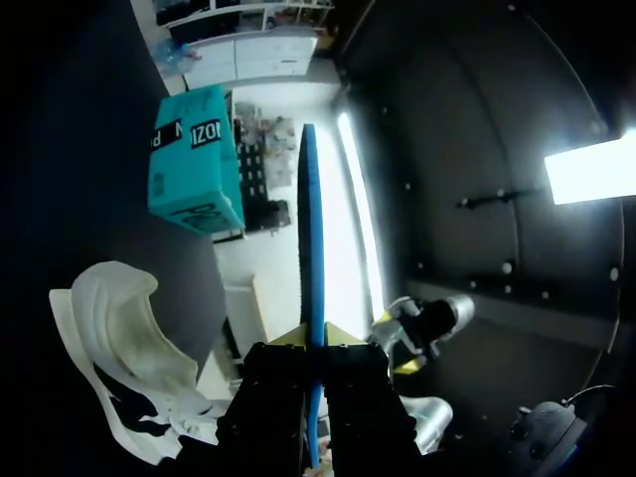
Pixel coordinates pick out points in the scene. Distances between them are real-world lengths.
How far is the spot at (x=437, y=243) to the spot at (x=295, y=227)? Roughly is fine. 211 cm
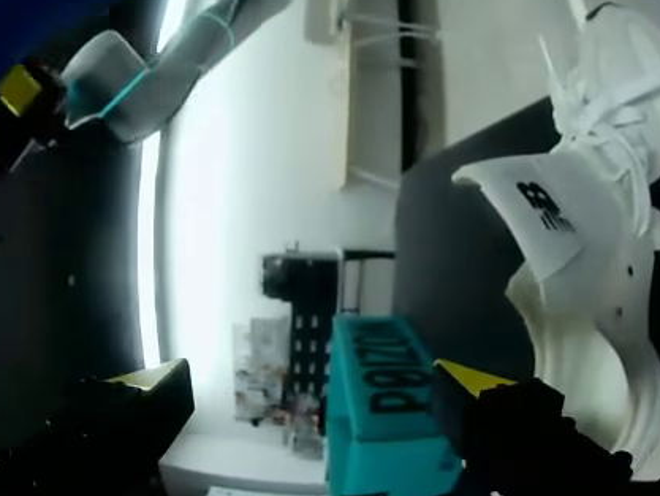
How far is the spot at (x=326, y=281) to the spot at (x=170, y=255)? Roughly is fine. 159 cm
